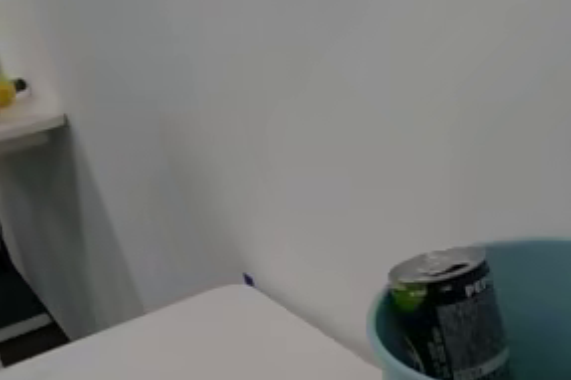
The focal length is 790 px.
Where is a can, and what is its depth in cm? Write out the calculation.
Location: (446, 315)
Endpoints: (404, 337), (498, 314)
Span in the image = sqrt((498 - 404)^2 + (337 - 314)^2) = 97 px
True span ≈ 5.0 cm
Distance = focal length * true span / span in the image = 790 * 5.0 / 97 = 40.7 cm
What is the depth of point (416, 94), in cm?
59.6
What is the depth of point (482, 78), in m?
0.53
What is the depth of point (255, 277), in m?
1.00
